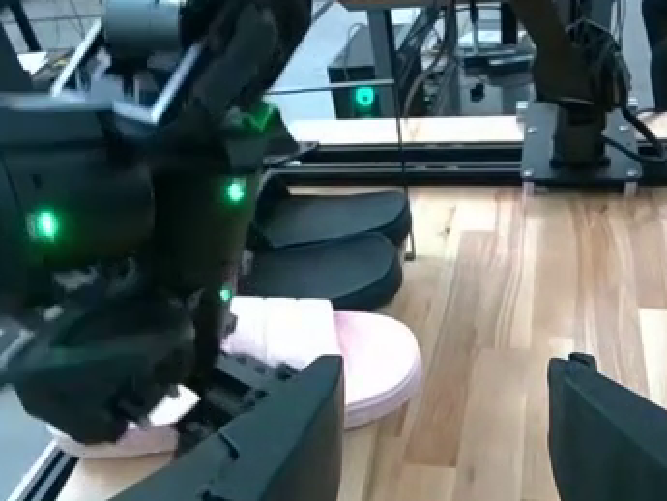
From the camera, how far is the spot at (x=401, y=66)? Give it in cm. approx. 191.1 cm
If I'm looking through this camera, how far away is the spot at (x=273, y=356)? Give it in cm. approx. 40.3 cm
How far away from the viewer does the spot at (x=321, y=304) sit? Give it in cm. approx. 43.8 cm
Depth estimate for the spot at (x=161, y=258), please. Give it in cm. approx. 26.4 cm
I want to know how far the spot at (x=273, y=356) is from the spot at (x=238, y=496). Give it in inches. approx. 13.6 in
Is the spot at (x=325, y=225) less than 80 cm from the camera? yes
